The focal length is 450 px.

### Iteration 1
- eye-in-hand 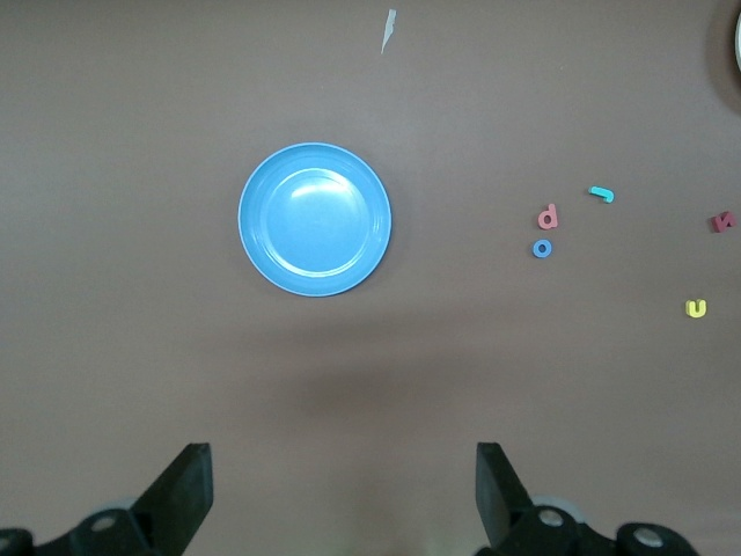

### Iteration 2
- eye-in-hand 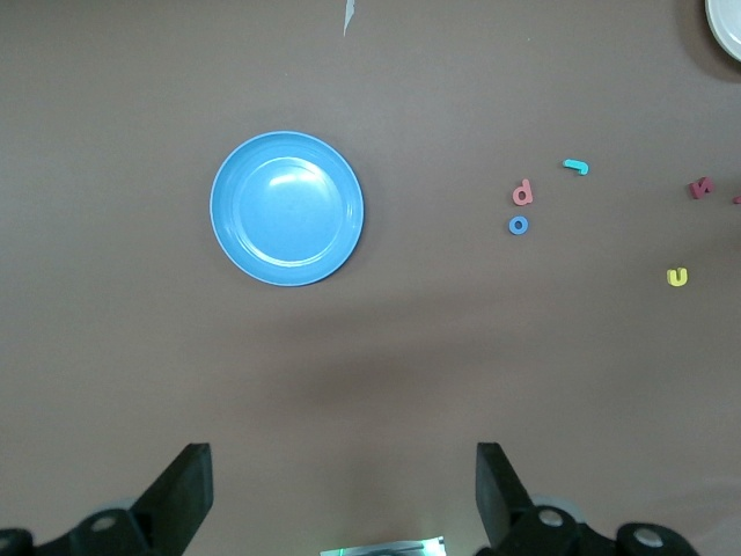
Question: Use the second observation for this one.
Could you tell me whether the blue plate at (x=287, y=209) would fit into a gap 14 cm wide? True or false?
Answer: false

